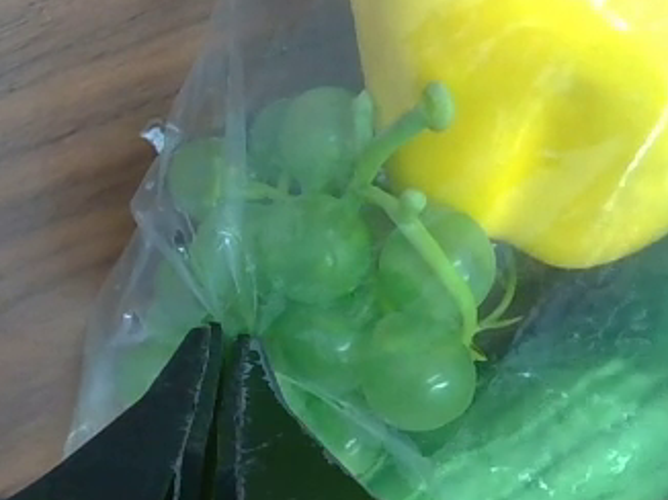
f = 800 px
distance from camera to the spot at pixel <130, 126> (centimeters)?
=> 16.8 cm
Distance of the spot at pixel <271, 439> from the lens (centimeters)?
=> 9.4 cm
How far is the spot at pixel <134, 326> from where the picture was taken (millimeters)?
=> 178 mm
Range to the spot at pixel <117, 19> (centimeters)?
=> 15.9 cm
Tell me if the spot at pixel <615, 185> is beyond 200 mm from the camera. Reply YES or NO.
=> NO
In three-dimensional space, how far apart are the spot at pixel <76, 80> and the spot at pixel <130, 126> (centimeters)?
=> 1.5 cm
